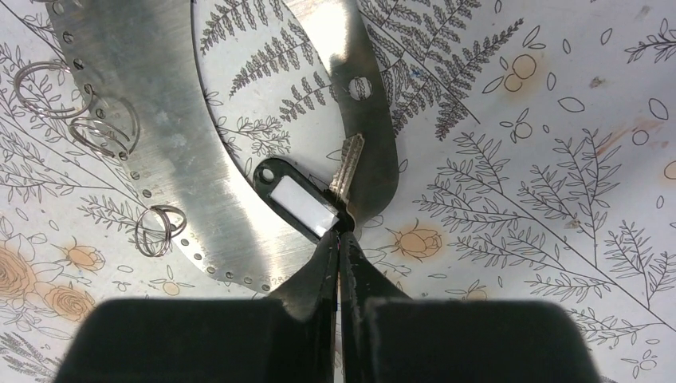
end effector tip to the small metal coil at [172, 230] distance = 3 inches
